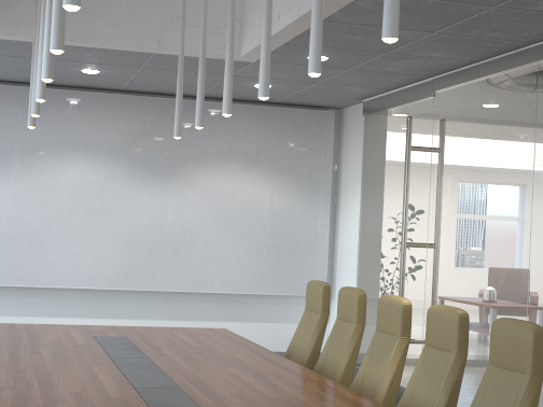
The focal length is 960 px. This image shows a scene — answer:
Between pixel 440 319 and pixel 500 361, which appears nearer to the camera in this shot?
pixel 500 361

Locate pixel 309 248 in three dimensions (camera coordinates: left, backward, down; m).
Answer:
(-0.50, -12.69, 0.59)

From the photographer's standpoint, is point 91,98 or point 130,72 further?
point 91,98

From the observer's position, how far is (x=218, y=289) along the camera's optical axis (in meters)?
12.3

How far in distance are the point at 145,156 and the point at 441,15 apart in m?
5.62

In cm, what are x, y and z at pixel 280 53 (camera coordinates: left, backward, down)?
(-8, -914, -143)

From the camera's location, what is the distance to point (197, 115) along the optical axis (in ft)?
25.9

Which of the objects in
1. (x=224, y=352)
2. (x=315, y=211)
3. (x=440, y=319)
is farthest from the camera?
(x=315, y=211)

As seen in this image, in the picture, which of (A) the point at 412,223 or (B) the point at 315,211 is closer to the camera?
(A) the point at 412,223

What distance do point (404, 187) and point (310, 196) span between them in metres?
2.59

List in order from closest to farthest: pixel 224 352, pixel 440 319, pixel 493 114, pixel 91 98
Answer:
1. pixel 440 319
2. pixel 224 352
3. pixel 493 114
4. pixel 91 98

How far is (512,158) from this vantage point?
8.55 meters

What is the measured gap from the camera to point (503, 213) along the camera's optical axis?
8.64 metres

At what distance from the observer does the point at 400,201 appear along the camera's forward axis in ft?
35.6

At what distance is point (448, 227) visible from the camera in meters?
9.66

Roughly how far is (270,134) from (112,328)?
16.4ft

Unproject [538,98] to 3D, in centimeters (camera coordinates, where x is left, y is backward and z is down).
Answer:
(-225, -821, -89)

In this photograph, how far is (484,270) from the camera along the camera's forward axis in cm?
891

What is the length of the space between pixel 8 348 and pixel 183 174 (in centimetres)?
585

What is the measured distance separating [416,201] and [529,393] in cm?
574

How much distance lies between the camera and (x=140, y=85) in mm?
11615

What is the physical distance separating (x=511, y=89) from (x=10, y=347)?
489 cm

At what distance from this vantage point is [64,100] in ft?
38.8
